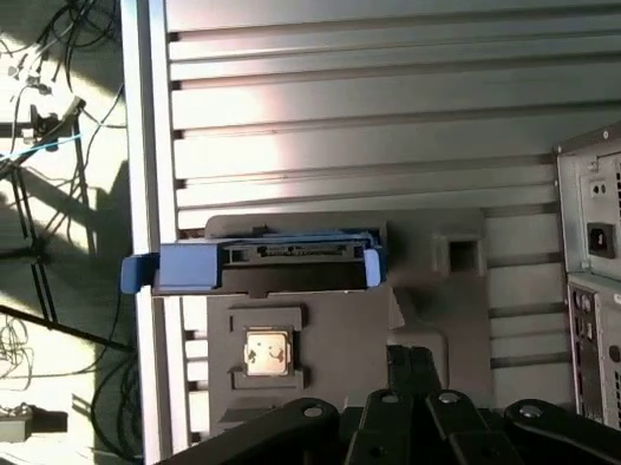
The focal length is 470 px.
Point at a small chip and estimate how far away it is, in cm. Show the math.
Position in the image: (268, 353)
Edges: (244, 352), (292, 352)
Span in pixels = 292 - 244 = 48 px
Actual span: about 3.5 cm
Depth = focal length * actual span / span in pixels = 470 * 3.5 / 48 = 34.3 cm
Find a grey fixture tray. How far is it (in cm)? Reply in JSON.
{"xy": [449, 300], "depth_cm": 36.6}
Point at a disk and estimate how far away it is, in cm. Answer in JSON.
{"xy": [269, 253], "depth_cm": 21.6}
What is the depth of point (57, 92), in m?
1.20
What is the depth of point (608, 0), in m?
0.38
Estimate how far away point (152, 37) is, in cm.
37.4
